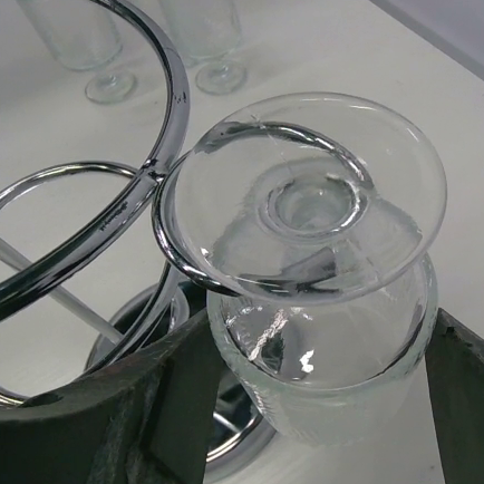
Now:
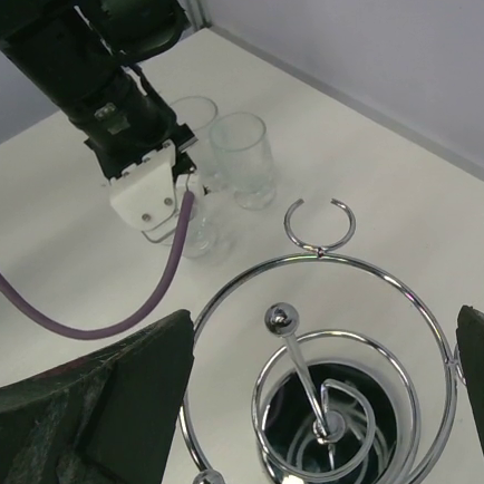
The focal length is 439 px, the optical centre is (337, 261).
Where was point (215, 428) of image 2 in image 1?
[57, 333]
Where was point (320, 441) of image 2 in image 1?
hidden
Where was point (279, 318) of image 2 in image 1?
moved
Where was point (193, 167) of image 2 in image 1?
out of view
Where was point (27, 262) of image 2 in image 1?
out of view
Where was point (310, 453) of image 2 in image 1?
hidden
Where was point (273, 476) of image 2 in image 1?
hidden
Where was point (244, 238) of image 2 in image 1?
[189, 122]
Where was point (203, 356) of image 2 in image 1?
hidden
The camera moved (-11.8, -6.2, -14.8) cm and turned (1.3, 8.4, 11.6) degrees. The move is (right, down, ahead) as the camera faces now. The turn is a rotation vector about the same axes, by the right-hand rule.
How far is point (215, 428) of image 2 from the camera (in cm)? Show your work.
In image 1: (57, 333)
Lens distortion: small
Corrected for the turn = (57, 333) rotated by (-1.3, -8.4, -11.6) degrees = (-20, 420)
Disparity in x = -20 - 215 = -235 px
Pixels from centre = -20 - 337 = -357 px
Depth = (focal length × move right - pixels from centre × move ahead) / disparity = (439 × (-11.8) - (-357) × (-14.8)) / (-235) = (-5180.2 - 5283.6) / (-235) = -10463.8 / (-235) = 44.5 cm
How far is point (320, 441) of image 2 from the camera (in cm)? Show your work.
In image 1: hidden, so can't triangulate
Depth ≈ 41.8 cm
